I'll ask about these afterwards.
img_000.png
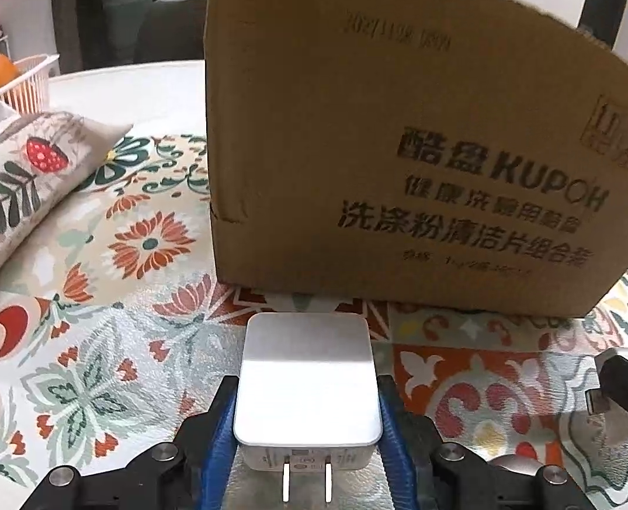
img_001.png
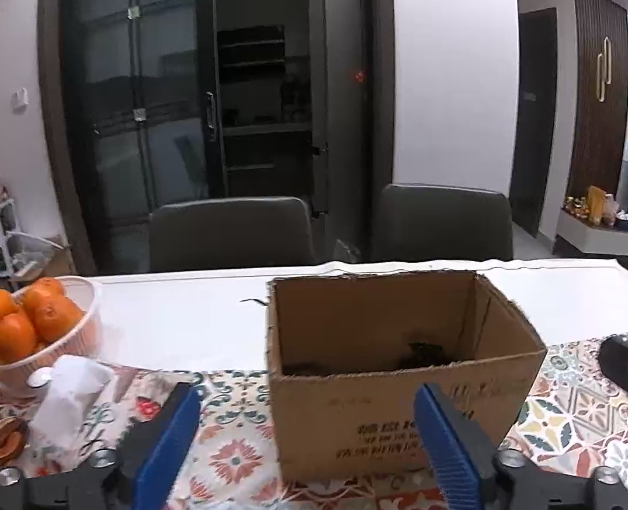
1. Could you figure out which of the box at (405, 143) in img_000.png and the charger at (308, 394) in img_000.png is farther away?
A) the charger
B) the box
B) the box
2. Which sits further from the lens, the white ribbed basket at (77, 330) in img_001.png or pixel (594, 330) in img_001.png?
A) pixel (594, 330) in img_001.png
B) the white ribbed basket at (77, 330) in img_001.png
A) pixel (594, 330) in img_001.png
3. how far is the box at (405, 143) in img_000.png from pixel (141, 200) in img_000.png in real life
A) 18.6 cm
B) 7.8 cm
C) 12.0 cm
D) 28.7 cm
A) 18.6 cm
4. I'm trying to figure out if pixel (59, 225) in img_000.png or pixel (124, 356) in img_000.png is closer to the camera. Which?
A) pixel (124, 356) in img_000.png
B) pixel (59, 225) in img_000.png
A) pixel (124, 356) in img_000.png
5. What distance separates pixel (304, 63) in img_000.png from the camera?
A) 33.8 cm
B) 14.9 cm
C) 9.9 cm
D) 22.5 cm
C) 9.9 cm
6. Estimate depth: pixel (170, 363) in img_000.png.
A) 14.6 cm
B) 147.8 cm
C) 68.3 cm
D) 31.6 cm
A) 14.6 cm
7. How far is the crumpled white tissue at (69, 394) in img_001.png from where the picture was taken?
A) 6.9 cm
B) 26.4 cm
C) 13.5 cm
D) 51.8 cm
B) 26.4 cm
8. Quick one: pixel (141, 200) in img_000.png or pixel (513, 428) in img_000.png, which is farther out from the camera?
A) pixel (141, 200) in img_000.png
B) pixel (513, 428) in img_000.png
A) pixel (141, 200) in img_000.png
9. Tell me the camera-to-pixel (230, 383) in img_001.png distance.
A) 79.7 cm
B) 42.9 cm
B) 42.9 cm
